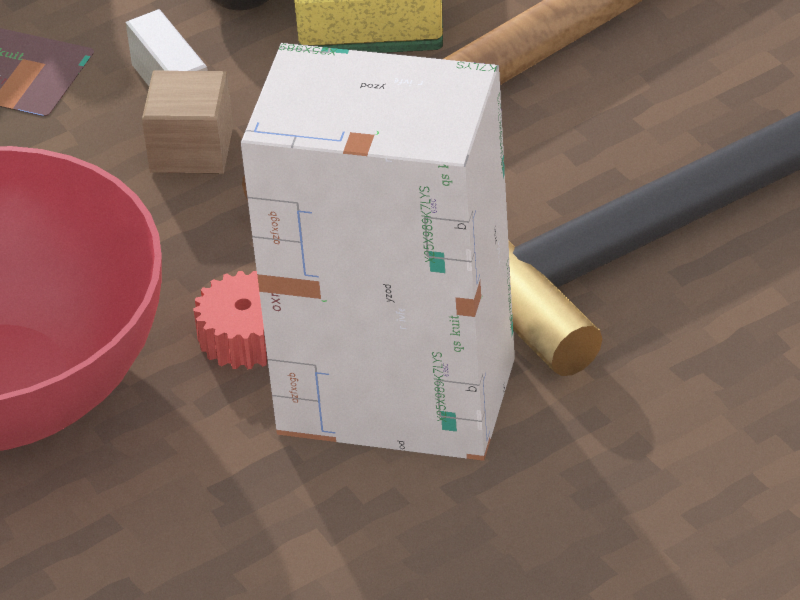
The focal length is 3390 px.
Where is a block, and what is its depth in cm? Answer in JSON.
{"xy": [187, 122], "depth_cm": 157.8}
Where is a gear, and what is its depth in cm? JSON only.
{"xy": [232, 321], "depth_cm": 149.8}
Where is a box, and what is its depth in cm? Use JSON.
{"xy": [382, 248], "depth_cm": 137.9}
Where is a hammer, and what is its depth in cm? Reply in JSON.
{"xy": [630, 232], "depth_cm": 152.4}
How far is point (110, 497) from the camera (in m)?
1.45
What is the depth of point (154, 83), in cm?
159.6
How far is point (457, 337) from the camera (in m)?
1.40
